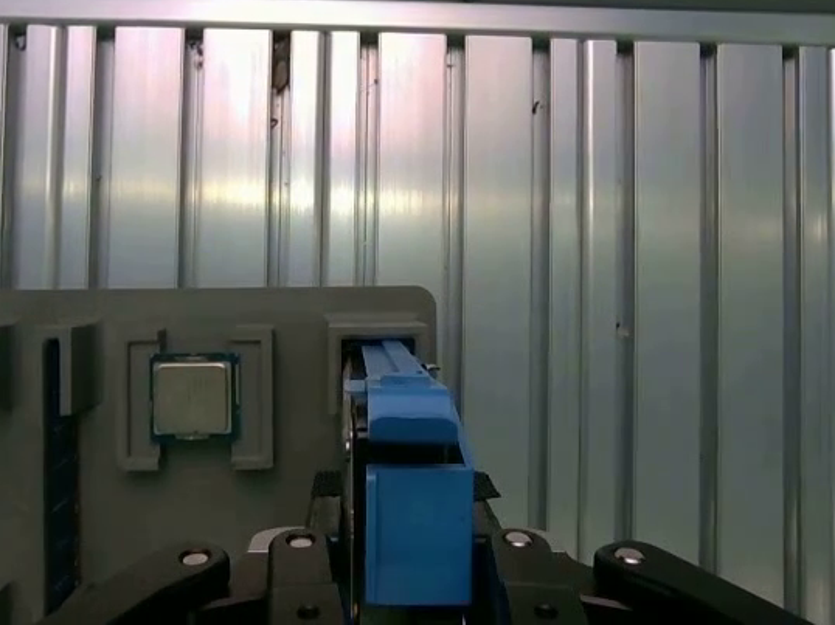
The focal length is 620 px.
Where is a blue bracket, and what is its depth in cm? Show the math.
Position in the image: (419, 473)
Edge pixels: (367, 474), (472, 473)
Size in pixels = √((472 − 367)² + (474 − 473)²) = 105 px
Physical size ≈ 2.0 cm
Depth = focal length × physical size / size in pixels = 620 × 2.0 / 105 = 11.8 cm
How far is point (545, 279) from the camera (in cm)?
28.3
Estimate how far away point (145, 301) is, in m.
0.265
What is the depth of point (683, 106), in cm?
28.6
